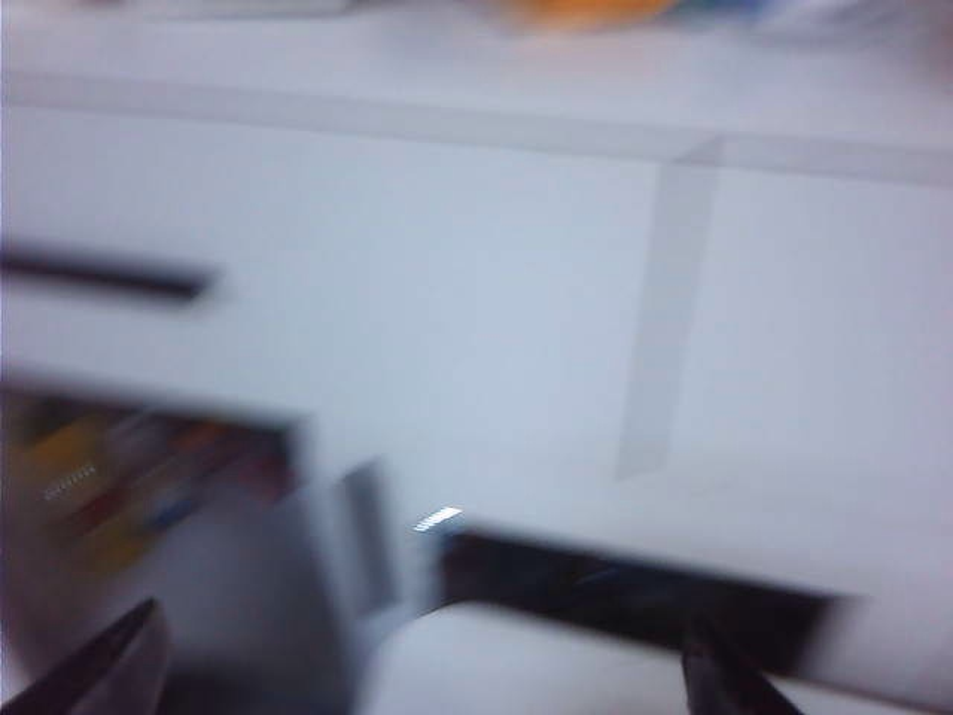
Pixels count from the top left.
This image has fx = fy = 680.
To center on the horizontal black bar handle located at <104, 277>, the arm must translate left.
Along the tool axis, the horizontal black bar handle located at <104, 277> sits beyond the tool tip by 10.6 inches.
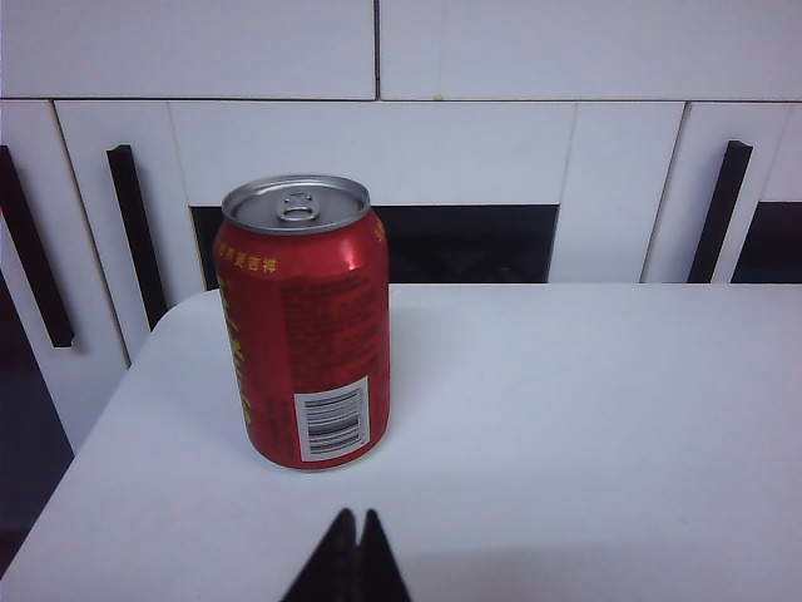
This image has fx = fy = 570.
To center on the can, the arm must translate left.
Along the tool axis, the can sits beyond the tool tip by 4.2 inches.
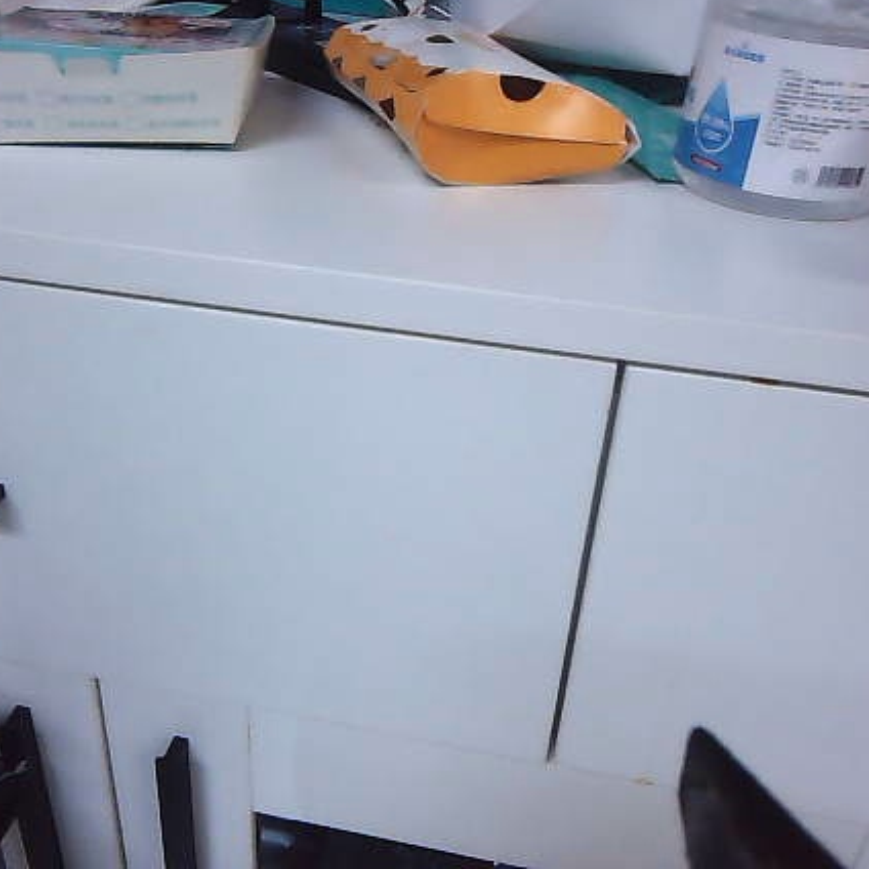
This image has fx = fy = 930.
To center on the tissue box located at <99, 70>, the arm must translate left.
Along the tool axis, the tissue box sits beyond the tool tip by 12.4 inches.
